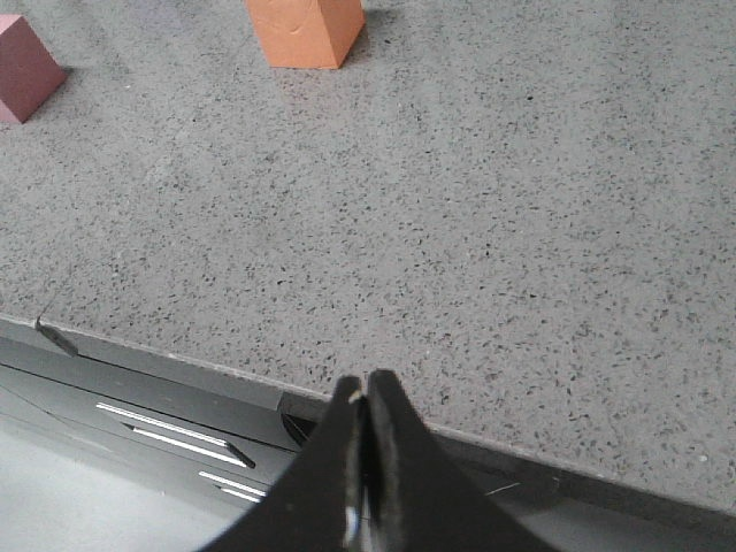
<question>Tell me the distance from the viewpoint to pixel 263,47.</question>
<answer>Roughly 423 millimetres</answer>
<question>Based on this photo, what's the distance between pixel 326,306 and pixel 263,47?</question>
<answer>Roughly 231 millimetres</answer>
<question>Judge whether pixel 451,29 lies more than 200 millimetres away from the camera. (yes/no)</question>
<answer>Yes</answer>
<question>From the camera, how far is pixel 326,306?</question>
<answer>Roughly 292 millimetres</answer>
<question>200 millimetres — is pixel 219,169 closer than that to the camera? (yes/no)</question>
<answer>No</answer>
